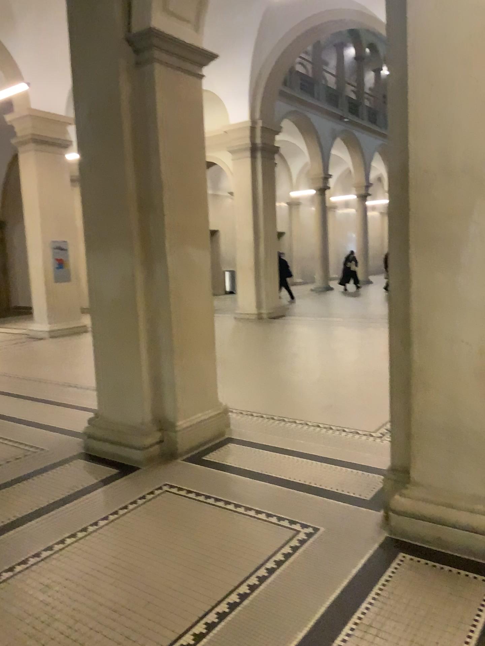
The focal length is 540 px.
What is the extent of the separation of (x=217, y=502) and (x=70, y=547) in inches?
36.1

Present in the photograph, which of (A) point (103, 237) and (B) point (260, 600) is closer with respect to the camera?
(B) point (260, 600)

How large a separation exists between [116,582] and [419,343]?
1.98 m

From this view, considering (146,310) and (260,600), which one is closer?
(260,600)

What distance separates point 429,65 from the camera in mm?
2688

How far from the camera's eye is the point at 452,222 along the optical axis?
8.73ft

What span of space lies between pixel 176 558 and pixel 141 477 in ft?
3.71

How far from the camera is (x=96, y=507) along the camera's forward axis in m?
3.43

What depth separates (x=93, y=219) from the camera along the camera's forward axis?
4.29m

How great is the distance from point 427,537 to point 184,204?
9.33 ft

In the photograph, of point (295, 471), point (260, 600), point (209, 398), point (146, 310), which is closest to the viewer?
point (260, 600)

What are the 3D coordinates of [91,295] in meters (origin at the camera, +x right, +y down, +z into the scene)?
(-1.24, -0.17, 4.43)

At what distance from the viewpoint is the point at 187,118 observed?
415 cm

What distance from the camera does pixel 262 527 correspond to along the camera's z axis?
3.10 meters

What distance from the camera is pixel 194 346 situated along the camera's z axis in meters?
4.45

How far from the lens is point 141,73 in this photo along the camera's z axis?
3973 mm

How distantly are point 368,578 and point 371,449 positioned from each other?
5.62ft

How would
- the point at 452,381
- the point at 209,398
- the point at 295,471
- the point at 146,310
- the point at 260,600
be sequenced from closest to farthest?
the point at 260,600 → the point at 452,381 → the point at 295,471 → the point at 146,310 → the point at 209,398

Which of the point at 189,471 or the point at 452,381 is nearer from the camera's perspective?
the point at 452,381

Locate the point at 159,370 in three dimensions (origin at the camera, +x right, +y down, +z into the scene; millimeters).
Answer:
(-644, 431, 4211)

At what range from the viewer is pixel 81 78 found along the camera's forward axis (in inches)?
165

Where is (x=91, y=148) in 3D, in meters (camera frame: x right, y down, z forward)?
(-1.17, -1.30, 4.18)

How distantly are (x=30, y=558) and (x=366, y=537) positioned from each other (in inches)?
71.5
